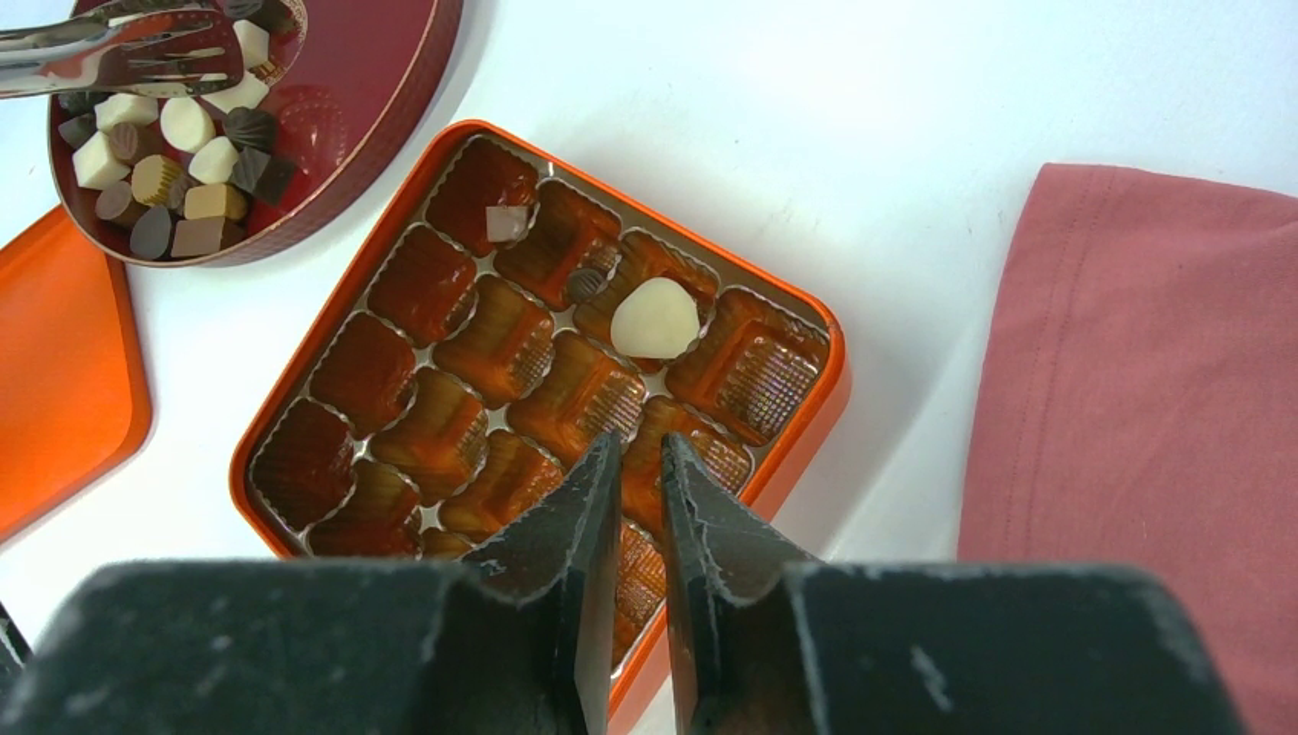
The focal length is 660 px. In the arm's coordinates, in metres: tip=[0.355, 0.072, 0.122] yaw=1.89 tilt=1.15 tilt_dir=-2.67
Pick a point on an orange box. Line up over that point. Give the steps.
Orange box: pixel (512, 351)
Going straight down, the gripper lands at: (735, 480)
Gap right in the picture ≈ -0.090 m
Gap up in the picture ≈ 0.054 m
Picture right, in the arm's axes = (cos(yaw), sin(yaw)) = (cos(1.89), sin(1.89)) = (-0.314, 0.949)
Picture up, in the arm's axes = (-sin(yaw), cos(yaw)) = (-0.949, -0.314)
Move = gap right · picture right + gap up · picture up = -0.090 · (-0.314, 0.949) + 0.054 · (-0.949, -0.314) = (-0.023, -0.102) m
Goal = tip + move = (0.355, 0.072) + (-0.023, -0.102) = (0.332, -0.030) m
Distance to move = √((-0.023)² + (-0.102)²) = 0.105 m
Already lined up (within 0.02 m)? 0.105 ≥ 0.02, so no
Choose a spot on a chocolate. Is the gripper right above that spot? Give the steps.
Chocolate: pixel (250, 123)
Going straight down, the gripper lands at: (735, 480)
Gap right in the picture ≈ -0.267 m
Gap up in the picture ≈ 0.203 m
Picture right, in the arm's axes = (cos(yaw), sin(yaw)) = (cos(1.89), sin(1.89)) = (-0.314, 0.949)
Picture up, in the arm's axes = (-sin(yaw), cos(yaw)) = (-0.949, -0.314)
Move = gap right · picture right + gap up · picture up = -0.267 · (-0.314, 0.949) + 0.203 · (-0.949, -0.314) = (-0.109, -0.317) m
Goal = tip + move = (0.355, 0.072) + (-0.109, -0.317) = (0.246, -0.245) m
Distance to move = √((-0.109)² + (-0.317)²) = 0.335 m
Lined up (within 0.02 m)? 0.335 ≥ 0.02, so no
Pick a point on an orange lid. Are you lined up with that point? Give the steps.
Orange lid: pixel (74, 389)
Going straight down, the gripper lands at: (735, 480)
Gap right in the picture ≈ -0.390 m
Gap up in the picture ≈ 0.060 m
Picture right, in the arm's axes = (cos(yaw), sin(yaw)) = (cos(1.89), sin(1.89)) = (-0.314, 0.949)
Picture up, in the arm's axes = (-sin(yaw), cos(yaw)) = (-0.949, -0.314)
Move = gap right · picture right + gap up · picture up = -0.390 · (-0.314, 0.949) + 0.060 · (-0.949, -0.314) = (0.066, -0.389) m
Goal = tip + move = (0.355, 0.072) + (0.066, -0.389) = (0.421, -0.317) m
Distance to move = √(0.066² + (-0.389)²) = 0.395 m
Lined up (within 0.02 m)? 0.395 ≥ 0.02, so no
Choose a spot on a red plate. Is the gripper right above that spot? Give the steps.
Red plate: pixel (363, 60)
Going straight down, the gripper lands at: (735, 480)
Gap right in the picture ≈ -0.201 m
Gap up in the picture ≈ 0.235 m
Picture right, in the arm's axes = (cos(yaw), sin(yaw)) = (cos(1.89), sin(1.89)) = (-0.314, 0.949)
Picture up, in the arm's axes = (-sin(yaw), cos(yaw)) = (-0.949, -0.314)
Move = gap right · picture right + gap up · picture up = -0.201 · (-0.314, 0.949) + 0.235 · (-0.949, -0.314) = (-0.160, -0.265) m
Goal = tip + move = (0.355, 0.072) + (-0.160, -0.265) = (0.195, -0.193) m
Distance to move = √((-0.160)² + (-0.265)²) = 0.310 m
Lined up (within 0.02 m)? 0.310 ≥ 0.02, so no
